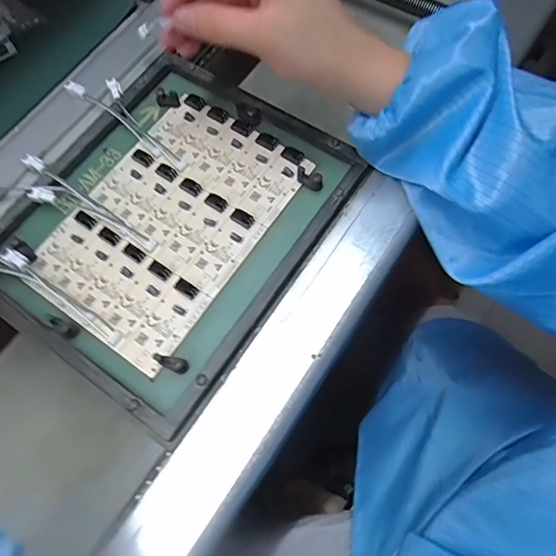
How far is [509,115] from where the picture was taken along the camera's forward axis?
253mm

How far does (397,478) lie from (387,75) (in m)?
0.374

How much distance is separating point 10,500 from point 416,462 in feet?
1.178

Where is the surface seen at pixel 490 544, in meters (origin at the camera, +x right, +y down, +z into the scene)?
(0.133, 0.167, 0.275)

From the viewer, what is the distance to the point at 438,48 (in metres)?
0.251

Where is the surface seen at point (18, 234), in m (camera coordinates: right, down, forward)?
(-0.188, -0.032, 0.318)

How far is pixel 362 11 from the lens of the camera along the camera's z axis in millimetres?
491

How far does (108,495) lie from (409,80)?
0.386 meters

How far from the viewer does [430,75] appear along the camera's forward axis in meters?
0.244

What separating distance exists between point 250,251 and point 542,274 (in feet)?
0.628

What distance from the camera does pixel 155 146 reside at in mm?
340

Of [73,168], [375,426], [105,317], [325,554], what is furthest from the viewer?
[375,426]

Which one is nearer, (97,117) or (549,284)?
(549,284)

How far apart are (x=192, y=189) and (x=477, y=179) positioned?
0.194 metres

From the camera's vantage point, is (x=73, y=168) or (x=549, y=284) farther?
(x=73, y=168)

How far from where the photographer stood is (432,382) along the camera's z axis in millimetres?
507

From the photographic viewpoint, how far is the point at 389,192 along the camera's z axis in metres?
0.310

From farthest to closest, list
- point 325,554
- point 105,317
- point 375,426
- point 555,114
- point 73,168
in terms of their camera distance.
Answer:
point 375,426, point 325,554, point 73,168, point 105,317, point 555,114

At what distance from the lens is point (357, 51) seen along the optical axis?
270 mm

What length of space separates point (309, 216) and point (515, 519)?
0.237m

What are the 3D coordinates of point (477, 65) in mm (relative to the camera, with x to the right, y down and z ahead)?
(109, -115, 238)

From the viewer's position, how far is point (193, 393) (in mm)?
270
